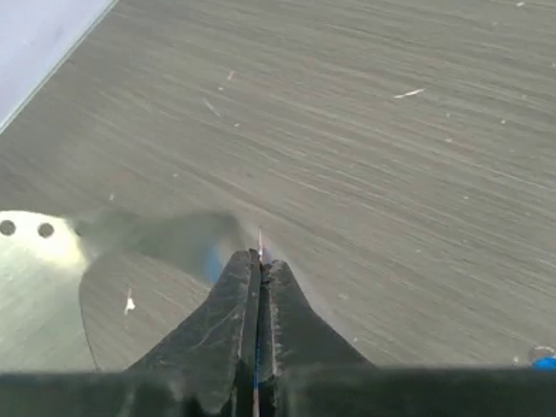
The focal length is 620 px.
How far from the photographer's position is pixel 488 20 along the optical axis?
0.523 metres

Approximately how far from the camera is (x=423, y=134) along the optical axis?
48.9 cm

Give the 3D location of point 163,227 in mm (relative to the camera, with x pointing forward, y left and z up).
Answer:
(543, 101, -17)

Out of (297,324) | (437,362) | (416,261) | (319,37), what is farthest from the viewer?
(319,37)

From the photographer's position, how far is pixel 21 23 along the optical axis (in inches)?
30.44

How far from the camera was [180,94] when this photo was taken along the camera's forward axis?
624 millimetres

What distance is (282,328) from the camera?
9.8 centimetres

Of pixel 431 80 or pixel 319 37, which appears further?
pixel 319 37

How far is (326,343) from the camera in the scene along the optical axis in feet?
0.303

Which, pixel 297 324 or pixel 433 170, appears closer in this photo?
pixel 297 324

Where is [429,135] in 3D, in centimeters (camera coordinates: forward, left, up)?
(48.8, -12.0, 5.8)

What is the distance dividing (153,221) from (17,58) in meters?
0.387

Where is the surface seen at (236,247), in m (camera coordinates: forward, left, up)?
(0.503, 0.034, -0.032)

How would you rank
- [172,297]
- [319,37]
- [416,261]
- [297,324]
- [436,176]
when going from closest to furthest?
[297,324], [416,261], [436,176], [172,297], [319,37]

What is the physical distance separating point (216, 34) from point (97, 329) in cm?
33.0

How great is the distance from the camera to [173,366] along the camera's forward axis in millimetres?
82

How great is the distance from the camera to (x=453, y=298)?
41.4cm

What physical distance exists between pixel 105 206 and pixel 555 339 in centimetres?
40.2

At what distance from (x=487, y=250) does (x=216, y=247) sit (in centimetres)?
21.4

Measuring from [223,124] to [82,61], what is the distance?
246 mm

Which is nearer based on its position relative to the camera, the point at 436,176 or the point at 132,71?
the point at 436,176

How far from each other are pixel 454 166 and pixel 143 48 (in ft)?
1.283

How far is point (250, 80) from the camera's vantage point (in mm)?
596
